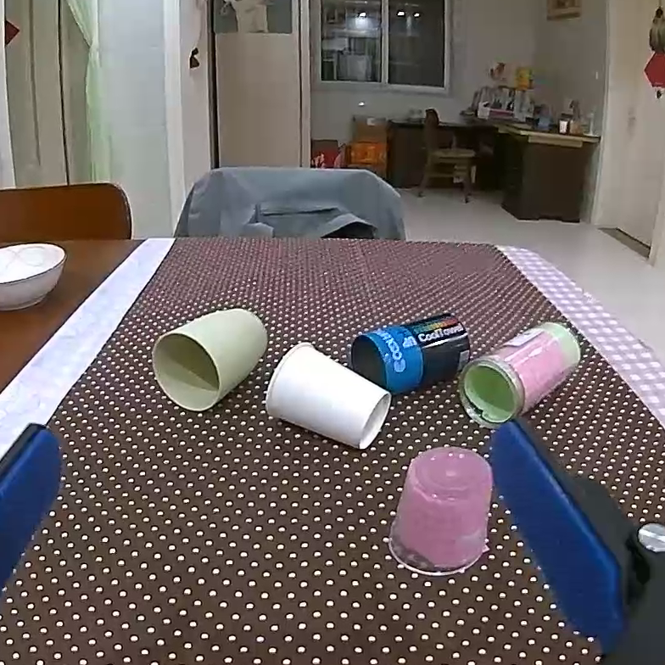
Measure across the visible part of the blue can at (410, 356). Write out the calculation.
Actual size ≈ 6.3 cm
Edge pixels: (403, 324), (417, 388)
Size in pixels = √((417 − 403)² + (388 − 324)²) = 66 px
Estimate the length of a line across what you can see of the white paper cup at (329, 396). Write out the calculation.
Actual size ≈ 6.0 cm
Edge pixels: (315, 433), (341, 365)
Size in pixels = √((341 − 315)² + (433 − 365)²) = 73 px
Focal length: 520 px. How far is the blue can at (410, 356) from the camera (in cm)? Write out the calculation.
Depth = focal length × actual size ÷ size in pixels = 520 × 6.3 ÷ 66 = 49.6 cm
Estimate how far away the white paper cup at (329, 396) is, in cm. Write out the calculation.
Depth = focal length × actual size ÷ size in pixels = 520 × 6.0 ÷ 73 = 42.7 cm
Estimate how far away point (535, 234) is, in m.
3.45
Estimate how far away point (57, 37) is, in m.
2.15
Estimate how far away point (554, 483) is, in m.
0.08
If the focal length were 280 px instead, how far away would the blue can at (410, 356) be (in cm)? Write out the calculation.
Depth = focal length × actual size ÷ size in pixels = 280 × 6.3 ÷ 66 = 26.7 cm
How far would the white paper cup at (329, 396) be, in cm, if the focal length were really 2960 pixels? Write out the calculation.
Depth = focal length × actual size ÷ size in pixels = 2960 × 6.0 ÷ 73 = 243.3 cm
